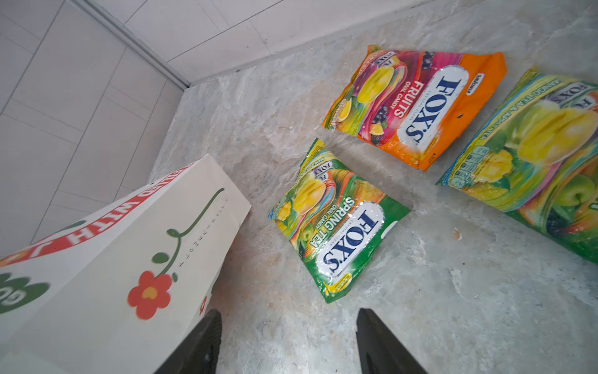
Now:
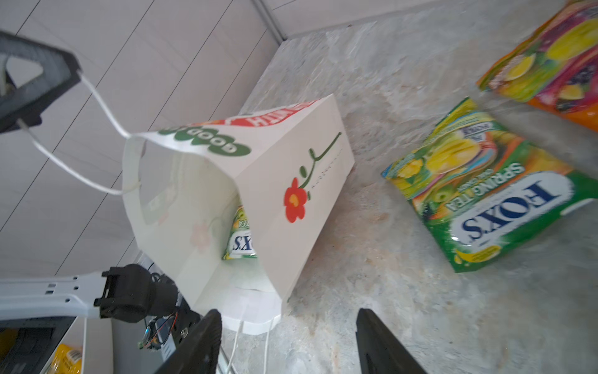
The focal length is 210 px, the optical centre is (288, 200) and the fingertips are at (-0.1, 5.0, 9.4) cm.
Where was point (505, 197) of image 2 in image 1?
[348, 228]
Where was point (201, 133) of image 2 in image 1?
out of view
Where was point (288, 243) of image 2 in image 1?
[144, 343]
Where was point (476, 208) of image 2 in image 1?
[330, 241]
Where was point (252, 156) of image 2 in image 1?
[52, 291]
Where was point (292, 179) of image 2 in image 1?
[141, 275]
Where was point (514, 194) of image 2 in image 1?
[353, 223]
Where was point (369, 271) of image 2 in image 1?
[272, 315]
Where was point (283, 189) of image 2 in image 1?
[127, 292]
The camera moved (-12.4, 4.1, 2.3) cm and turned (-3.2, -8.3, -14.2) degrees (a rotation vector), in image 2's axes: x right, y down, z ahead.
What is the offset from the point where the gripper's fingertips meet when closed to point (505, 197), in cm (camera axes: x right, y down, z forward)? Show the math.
Same point in image 1: (348, 228)
Lens distortion: small
With the camera's turn undone = (348, 228) rotated by (3.2, 8.3, 14.2) degrees = (374, 236)
Parallax in x = 374 − 505 = -131 px
Pixels from centre = 374 − 288 = 86 px
Depth = (focal length × move right − pixels from centre × move ahead) / parallax = (210 × (-12.4) − 86 × 2.3) / (-131) = (-2604 − 197.8) / (-131) = -2801.8 / (-131) = 21.4 cm
Right of the camera = (x − centre x) × depth / focal length = (505 − 288) × 21.4 / 210 = 22.1 cm
Down from the camera = (y − centre y) × depth / focal length = (197 − 200) × 21.4 / 210 = -0.3 cm
Offset = (right, down, depth) − fingertips = (22.1, -0.3, 21.4) − (-0.1, 5.0, 9.4) = (22.2, -5.3, 12.0) cm
Between the fingers? no
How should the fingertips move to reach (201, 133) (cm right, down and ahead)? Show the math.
Same point in image 1: out of view, so can't triangulate
Depth by eye ≈ 15.3 cm
Right of the camera ≈ -6.3 cm
Down from the camera ≈ -4.6 cm
Offset = (right, down, depth) − fingertips = (-6.3, -4.6, 15.3) − (-0.1, 5.0, 9.4) = (-6.2, -9.6, 5.9) cm
Between the fingers? no
